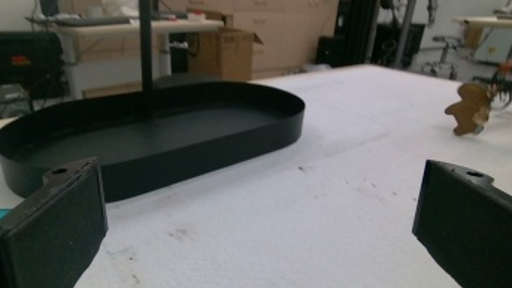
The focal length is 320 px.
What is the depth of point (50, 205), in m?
0.063
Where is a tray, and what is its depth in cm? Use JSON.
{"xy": [135, 135], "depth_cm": 33.4}
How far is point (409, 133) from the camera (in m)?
0.363
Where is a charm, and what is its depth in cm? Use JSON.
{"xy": [469, 109], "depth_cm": 35.7}
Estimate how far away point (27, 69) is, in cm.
242.2
